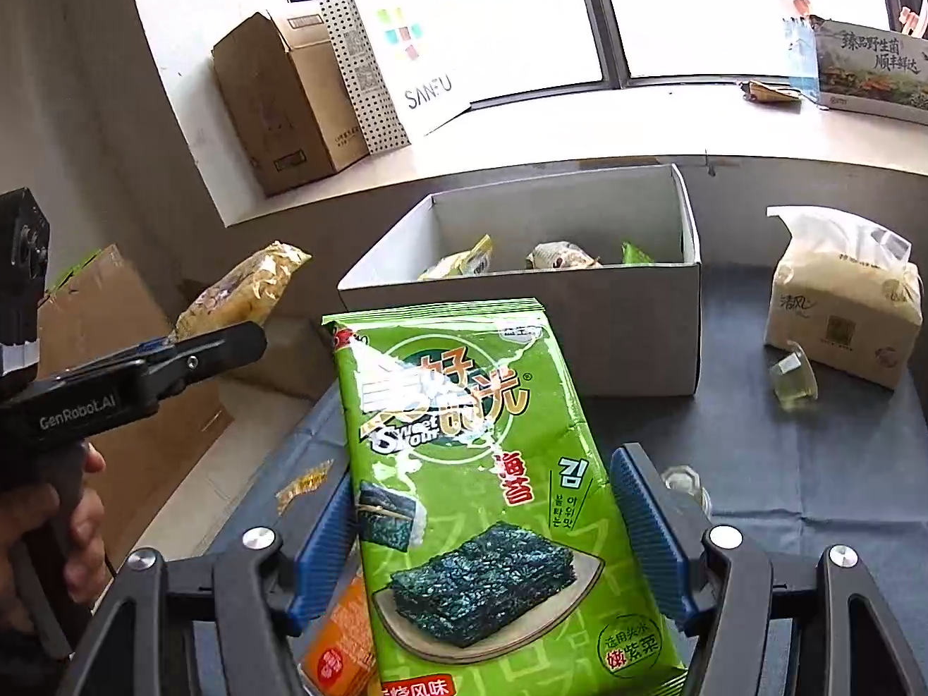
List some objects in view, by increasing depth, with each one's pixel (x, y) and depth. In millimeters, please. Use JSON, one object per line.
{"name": "small clear plastic cup", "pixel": [792, 379], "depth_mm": 266}
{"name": "white cardboard box", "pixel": [630, 326], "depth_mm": 292}
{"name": "brown cardboard box", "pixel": [281, 81], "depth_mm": 669}

